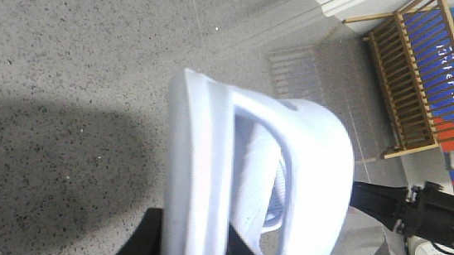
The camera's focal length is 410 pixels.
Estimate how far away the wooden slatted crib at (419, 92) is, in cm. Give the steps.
True size ~ 45.6 cm
Opposite edges: (396, 11), (434, 146)
Size in pixels = sqrt((434 - 396)**2 + (146 - 11)**2) = 140 px
Distance = focal length * true size / size in pixels = 410 * 45.6 / 140 = 133.5 cm
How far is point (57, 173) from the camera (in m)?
0.29
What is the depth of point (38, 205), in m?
0.27
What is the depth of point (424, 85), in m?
1.31
